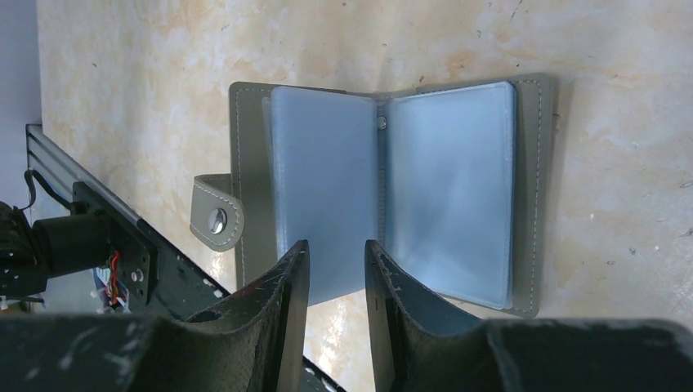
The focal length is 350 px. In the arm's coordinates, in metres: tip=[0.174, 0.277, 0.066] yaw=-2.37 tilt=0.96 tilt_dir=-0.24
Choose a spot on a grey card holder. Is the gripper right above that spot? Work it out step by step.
Grey card holder: pixel (439, 238)
Where the gripper would land: (389, 231)
Error right in the picture ≈ 0.028 m
Error up in the picture ≈ 0.000 m
Picture right, in the arm's axes = (cos(yaw), sin(yaw)) = (cos(-2.37), sin(-2.37)) = (-0.717, -0.697)
Picture up, in the arm's axes = (-sin(yaw), cos(yaw)) = (0.697, -0.717)
Move = error right × picture right + error up × picture up = 0.028 × (-0.717, -0.697) + 0.000 × (0.697, -0.717) = (-0.020, -0.020) m
Target = tip + move = (0.174, 0.277) + (-0.020, -0.020) = (0.154, 0.257) m
Distance to move = √((-0.020)² + (-0.020)²) = 0.028 m
Lined up (within 0.02 m)? 0.028 ≥ 0.02, so no
